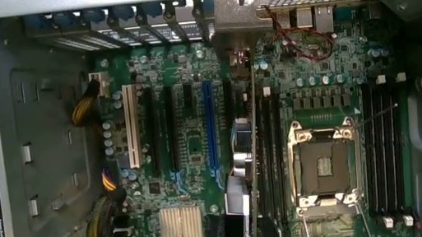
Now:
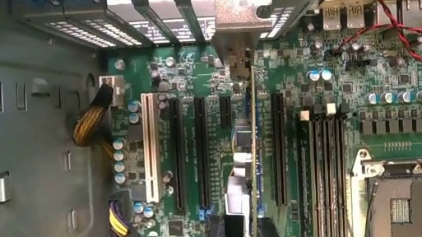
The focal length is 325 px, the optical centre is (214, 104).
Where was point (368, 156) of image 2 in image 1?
[299, 126]
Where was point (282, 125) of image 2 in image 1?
[232, 105]
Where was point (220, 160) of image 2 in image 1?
[186, 134]
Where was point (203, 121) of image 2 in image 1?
[171, 104]
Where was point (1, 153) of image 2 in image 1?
[25, 130]
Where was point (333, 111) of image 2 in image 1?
[268, 93]
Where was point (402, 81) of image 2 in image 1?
[323, 68]
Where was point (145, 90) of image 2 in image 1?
[125, 82]
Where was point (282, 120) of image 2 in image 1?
[232, 101]
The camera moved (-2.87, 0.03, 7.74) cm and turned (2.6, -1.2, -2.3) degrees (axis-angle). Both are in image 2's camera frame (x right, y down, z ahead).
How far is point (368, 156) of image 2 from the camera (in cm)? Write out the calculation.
Same point in image 1: (299, 126)
Lens distortion: small
Without the rotation = (299, 126) rotated by (-2.6, 1.2, 2.3) degrees = (305, 145)
Shift in x = 305 - 368 = -63 px
Pixels from centre = 305 - 214 = 91 px
Depth = (focal length · move right - pixels from centre · move ahead) / shift = (325 · (-2.87) - 91 · 7.74) / (-63) = (-932.75 - 704.34) / (-63) = -1637.09 / (-63) = 26.0 cm
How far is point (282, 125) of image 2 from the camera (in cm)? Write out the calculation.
Same point in image 1: (232, 105)
Lens distortion: small
Without the rotation = (232, 105) rotated by (-2.6, 1.2, 2.3) degrees = (239, 121)
Shift in x = 239 - 282 = -43 px
Pixels from centre = 239 - 214 = 25 px
Depth = (focal length · move right - pixels from centre · move ahead) / shift = (325 · (-2.87) - 25 · 7.74) / (-43) = (-932.75 - 193.5) / (-43) = -1126.25 / (-43) = 26.2 cm
